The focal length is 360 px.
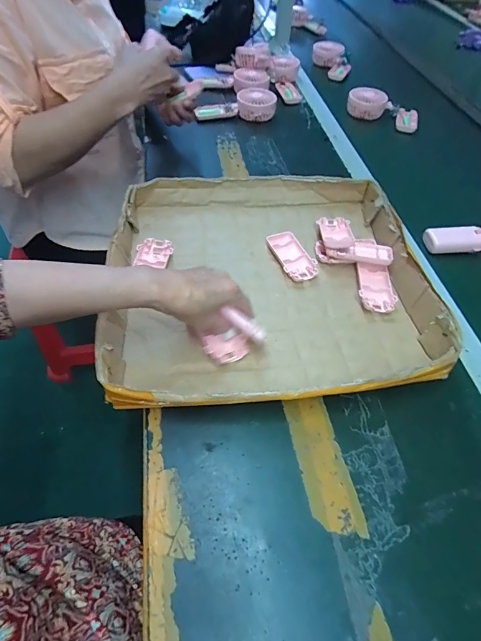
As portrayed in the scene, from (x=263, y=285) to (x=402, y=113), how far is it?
695 mm

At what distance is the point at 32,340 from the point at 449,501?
1271 mm

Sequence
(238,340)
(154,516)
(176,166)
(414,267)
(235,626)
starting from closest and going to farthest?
(235,626) < (154,516) < (238,340) < (414,267) < (176,166)

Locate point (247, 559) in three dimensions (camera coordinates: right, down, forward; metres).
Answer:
(0.006, 0.216, 0.323)

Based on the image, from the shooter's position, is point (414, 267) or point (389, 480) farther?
point (414, 267)

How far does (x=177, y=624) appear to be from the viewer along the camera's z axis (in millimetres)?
293

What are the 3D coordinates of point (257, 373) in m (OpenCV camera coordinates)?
(0.020, 0.063, 0.426)

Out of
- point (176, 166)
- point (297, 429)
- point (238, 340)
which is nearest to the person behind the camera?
point (297, 429)

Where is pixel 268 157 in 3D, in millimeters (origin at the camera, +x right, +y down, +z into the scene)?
(58, -339, 741)

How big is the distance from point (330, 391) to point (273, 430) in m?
0.077

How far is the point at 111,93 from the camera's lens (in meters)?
0.534

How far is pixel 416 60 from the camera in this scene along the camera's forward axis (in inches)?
66.21

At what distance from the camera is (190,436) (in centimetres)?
38.3

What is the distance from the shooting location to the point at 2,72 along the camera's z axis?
495 mm

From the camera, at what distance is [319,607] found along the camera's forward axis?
0.306 metres

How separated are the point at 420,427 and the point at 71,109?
634mm

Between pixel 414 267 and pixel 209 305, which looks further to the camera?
pixel 414 267

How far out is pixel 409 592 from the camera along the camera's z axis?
0.318 m

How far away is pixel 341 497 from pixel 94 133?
0.607 meters

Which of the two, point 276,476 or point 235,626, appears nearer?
point 235,626

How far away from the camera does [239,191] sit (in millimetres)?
599

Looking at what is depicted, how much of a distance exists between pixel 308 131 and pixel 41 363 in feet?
3.577

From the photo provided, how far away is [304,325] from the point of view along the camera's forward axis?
481 mm
